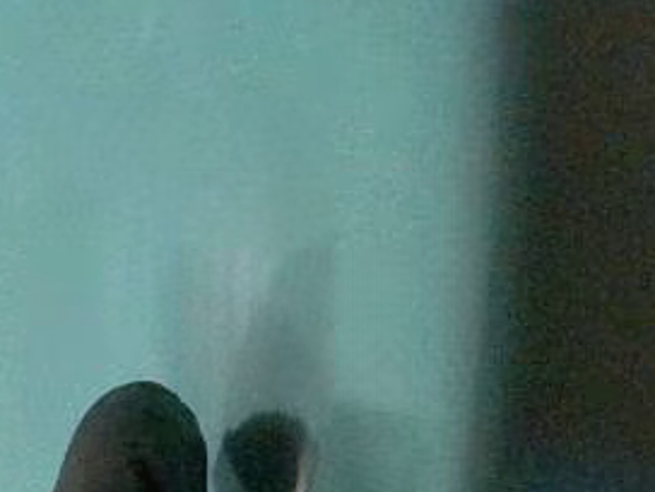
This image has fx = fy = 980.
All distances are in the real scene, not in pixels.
Q: Length of the straight line joining point column 10, row 20 and point column 167, row 396?
A: 0.079 metres
Q: the depth at point column 136, row 336?
A: 0.121 metres
Q: Point column 10, row 20 or point column 280, row 232, which one's closer?
A: point column 280, row 232
Q: I'd like the distance from the camera to point column 179, row 47.
A: 0.115 metres
Q: Now find how far point column 136, row 336 is from point column 249, row 403.
A: 0.026 metres
Q: Based on this photo, what's the distance between point column 179, row 47 and point column 280, row 232?
A: 0.029 metres
Q: Give me the depth of point column 167, row 396.
A: 0.091 metres
Q: Point column 249, row 403: more than 0.064 metres from the lens or not? True or false?
A: true
